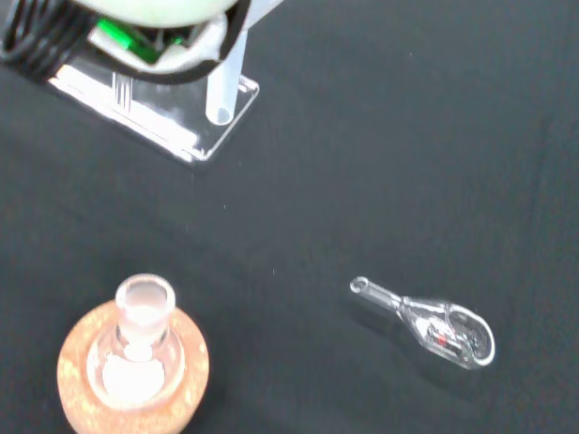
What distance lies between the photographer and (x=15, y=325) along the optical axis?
333 millimetres

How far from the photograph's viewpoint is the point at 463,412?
38.2 cm

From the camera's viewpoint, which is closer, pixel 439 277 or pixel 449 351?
pixel 449 351

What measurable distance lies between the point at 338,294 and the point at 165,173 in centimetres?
15.2

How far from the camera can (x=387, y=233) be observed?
1.457 feet

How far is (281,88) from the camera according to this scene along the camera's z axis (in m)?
0.497

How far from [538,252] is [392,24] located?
27.2cm

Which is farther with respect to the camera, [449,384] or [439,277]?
[439,277]

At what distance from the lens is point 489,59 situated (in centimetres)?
60.5

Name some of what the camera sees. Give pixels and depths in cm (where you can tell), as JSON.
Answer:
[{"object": "stand", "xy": [157, 118], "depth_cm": 44.0}, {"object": "flask", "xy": [134, 365]}]

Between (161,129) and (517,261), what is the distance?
0.300 metres

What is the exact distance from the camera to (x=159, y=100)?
450 millimetres

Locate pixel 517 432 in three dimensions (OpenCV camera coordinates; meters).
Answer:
(0.152, 0.145, 0.385)

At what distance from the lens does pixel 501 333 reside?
16.70 inches

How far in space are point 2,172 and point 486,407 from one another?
14.10 inches

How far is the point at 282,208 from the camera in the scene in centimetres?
42.9

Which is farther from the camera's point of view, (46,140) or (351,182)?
(351,182)

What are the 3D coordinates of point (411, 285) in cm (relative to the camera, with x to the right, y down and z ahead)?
(9.0, 5.1, 42.4)
